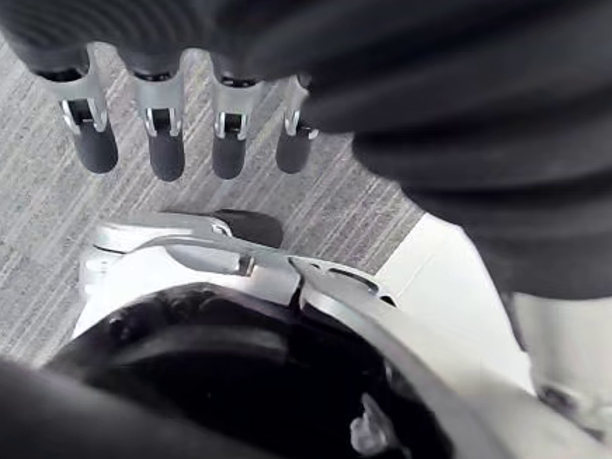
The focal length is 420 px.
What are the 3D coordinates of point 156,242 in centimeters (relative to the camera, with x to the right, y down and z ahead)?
(-5.8, 0.5, 16.1)

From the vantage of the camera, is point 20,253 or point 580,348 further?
point 20,253

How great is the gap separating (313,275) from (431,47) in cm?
6.3

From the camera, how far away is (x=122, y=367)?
0.249ft

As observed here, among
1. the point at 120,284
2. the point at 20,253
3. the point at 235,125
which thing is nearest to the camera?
the point at 120,284

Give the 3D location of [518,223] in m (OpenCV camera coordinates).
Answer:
(0.032, -0.001, 0.067)

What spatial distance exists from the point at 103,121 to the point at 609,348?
15.4 centimetres

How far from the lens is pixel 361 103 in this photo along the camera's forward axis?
0.068m

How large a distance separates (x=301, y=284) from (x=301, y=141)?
117 mm

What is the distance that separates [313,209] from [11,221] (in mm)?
390

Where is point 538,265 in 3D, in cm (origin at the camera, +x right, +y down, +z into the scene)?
(3.7, 0.6, 7.1)

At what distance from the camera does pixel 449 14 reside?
0.055 metres

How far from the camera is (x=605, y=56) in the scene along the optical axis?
0.177 ft

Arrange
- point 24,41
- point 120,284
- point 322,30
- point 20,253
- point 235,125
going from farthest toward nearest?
point 20,253 → point 235,125 → point 120,284 → point 24,41 → point 322,30

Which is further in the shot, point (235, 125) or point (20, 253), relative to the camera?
point (20, 253)

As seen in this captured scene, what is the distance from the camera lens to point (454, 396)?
0.242 feet

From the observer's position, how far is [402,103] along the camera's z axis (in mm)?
65

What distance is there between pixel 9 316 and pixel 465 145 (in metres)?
0.651

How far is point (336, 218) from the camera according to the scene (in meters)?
0.581

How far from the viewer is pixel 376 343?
86 millimetres

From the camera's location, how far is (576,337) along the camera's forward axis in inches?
3.00

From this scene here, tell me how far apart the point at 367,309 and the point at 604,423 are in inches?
1.76
